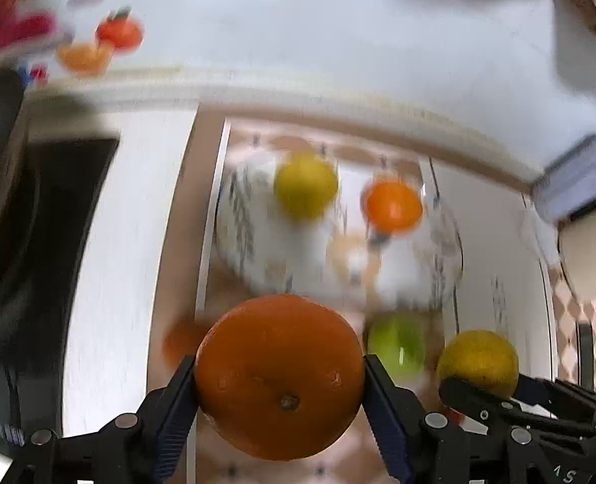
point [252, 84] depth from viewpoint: 14.0in
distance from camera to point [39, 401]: 7.5in
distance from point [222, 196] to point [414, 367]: 9.6in
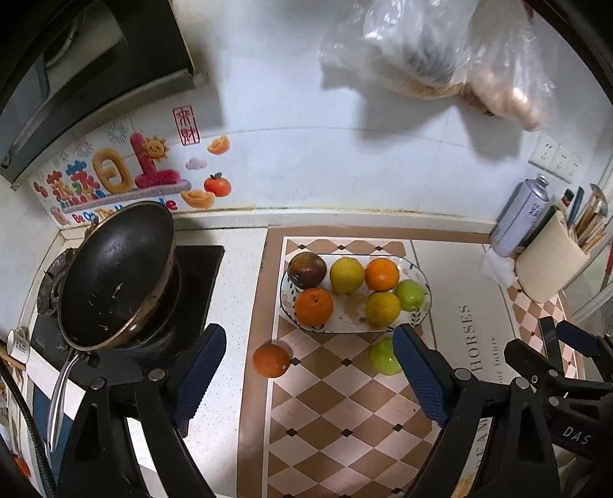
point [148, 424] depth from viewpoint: 1.8in
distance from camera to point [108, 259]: 15.1in
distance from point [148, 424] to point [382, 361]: 12.8in
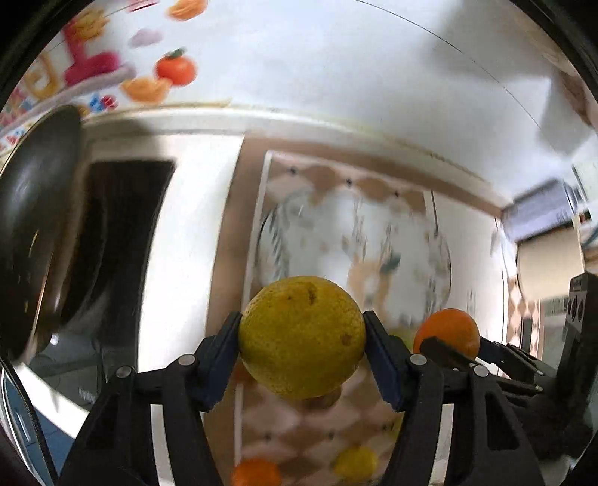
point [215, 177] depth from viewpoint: 11.3in
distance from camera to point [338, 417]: 9.5in
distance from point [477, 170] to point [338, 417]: 19.5in
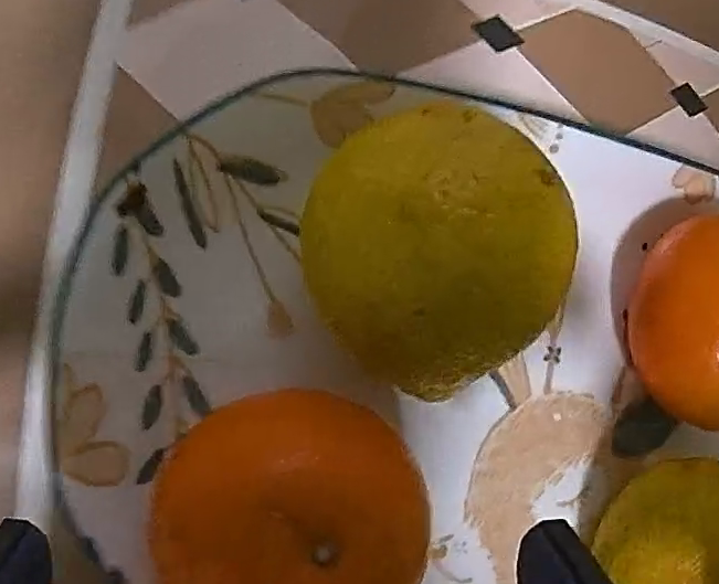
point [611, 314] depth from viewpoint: 7.9in
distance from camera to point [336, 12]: 7.8in
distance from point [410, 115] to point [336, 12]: 3.1in
